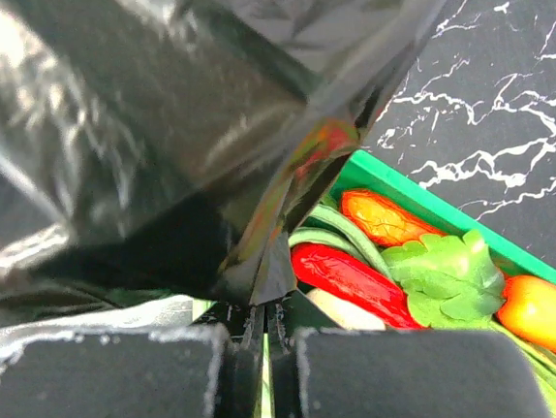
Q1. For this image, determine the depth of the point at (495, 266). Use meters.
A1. 0.281

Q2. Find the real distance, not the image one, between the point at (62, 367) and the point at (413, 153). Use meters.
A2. 0.344

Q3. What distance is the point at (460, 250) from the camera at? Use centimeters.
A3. 27.6

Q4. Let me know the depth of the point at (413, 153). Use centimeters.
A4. 34.0

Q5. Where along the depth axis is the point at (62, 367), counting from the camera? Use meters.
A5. 0.032

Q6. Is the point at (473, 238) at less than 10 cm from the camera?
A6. no

